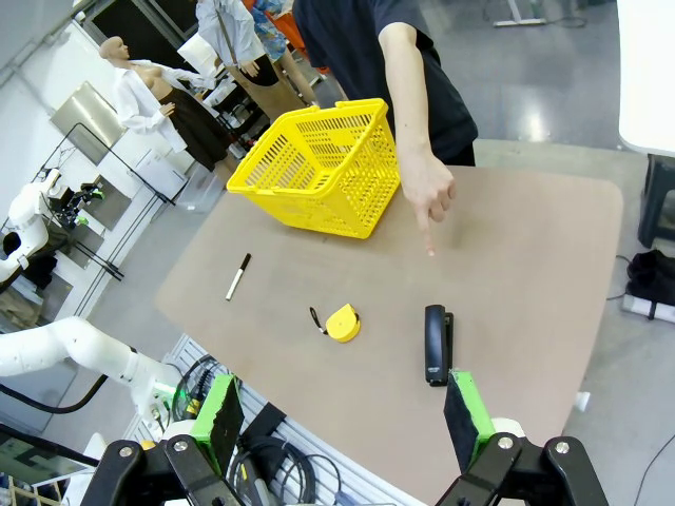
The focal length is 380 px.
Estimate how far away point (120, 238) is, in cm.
411.4
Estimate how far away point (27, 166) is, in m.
3.112
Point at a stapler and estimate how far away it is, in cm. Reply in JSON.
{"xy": [437, 343], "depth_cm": 52.6}
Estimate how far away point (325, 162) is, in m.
0.979
